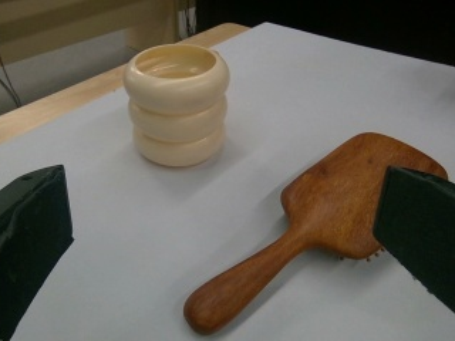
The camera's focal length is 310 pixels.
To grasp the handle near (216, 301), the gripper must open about 2.4 cm.
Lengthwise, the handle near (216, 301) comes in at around 10.0 cm.
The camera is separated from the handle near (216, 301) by 21.0 cm.
